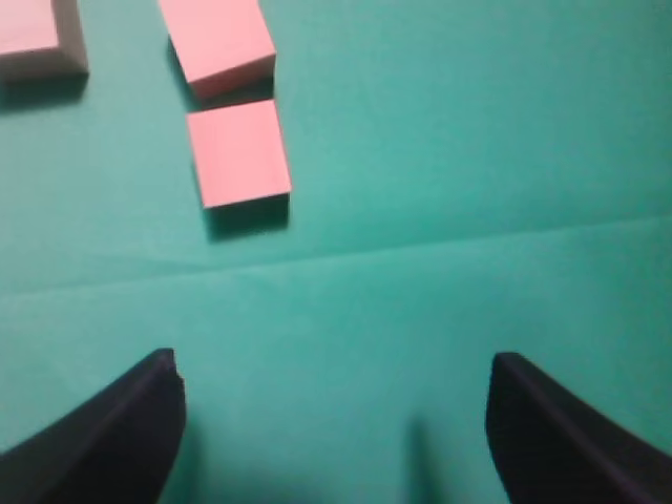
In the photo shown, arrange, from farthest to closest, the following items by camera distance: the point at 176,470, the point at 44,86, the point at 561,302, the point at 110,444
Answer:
the point at 561,302, the point at 44,86, the point at 176,470, the point at 110,444

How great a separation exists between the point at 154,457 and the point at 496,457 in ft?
0.216

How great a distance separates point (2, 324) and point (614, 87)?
24.8cm

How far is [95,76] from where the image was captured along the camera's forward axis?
182 millimetres

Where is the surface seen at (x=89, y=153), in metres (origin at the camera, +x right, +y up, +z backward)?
(-0.087, 0.028, -0.183)

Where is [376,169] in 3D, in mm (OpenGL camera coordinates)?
(15, 24, -197)

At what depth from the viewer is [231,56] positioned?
0.161 m

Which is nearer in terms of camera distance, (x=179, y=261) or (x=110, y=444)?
(x=110, y=444)

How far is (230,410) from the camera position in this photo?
19.3cm

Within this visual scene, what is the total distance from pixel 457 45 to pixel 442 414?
0.475 feet

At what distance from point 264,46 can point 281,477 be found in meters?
0.155

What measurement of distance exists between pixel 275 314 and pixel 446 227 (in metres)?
0.074

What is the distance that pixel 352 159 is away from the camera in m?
0.196

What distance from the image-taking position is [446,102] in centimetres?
20.1

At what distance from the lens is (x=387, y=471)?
204 millimetres

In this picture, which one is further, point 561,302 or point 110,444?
point 561,302

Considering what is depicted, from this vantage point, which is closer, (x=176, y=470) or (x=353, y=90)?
(x=176, y=470)

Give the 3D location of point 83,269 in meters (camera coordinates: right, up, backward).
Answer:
(-0.090, -0.013, -0.184)

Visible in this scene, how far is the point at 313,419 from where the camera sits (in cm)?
19.8

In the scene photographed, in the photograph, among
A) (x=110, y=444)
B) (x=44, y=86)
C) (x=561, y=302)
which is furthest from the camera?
(x=561, y=302)

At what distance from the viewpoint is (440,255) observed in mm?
202

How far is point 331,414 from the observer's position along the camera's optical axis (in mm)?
199

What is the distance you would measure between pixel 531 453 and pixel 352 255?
0.116m
